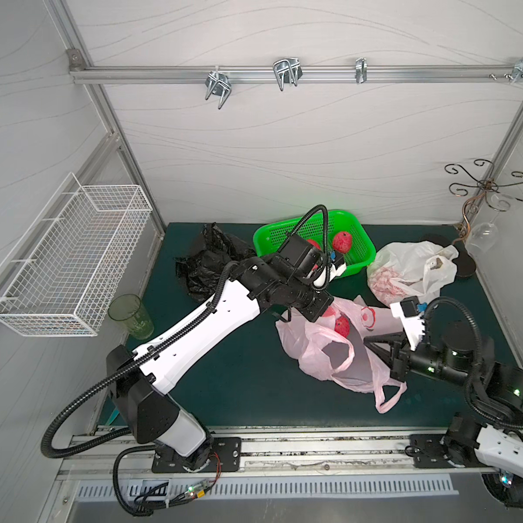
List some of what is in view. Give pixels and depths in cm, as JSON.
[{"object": "black plastic bag", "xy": [214, 254], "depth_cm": 97.6}, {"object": "aluminium crossbar rail", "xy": [79, 74], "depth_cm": 79.0}, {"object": "clear glass on stand", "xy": [484, 233], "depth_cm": 89.2}, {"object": "small metal hook", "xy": [361, 74], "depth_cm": 80.3}, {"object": "white wire basket", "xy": [62, 272], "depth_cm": 70.4}, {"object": "metal bracket", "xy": [519, 68], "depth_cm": 78.3}]
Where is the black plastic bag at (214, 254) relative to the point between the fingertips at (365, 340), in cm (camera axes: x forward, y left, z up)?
31.7, 39.9, 17.9
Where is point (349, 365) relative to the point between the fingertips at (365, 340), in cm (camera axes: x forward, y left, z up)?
-5.2, 4.0, -3.5
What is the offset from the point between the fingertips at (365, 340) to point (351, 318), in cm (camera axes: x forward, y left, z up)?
8.2, 1.4, 2.8
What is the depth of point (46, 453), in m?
0.368
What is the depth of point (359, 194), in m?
1.204
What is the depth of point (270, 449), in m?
0.762
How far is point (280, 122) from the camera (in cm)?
95.8
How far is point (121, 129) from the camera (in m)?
0.955
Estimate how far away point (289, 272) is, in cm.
55.4
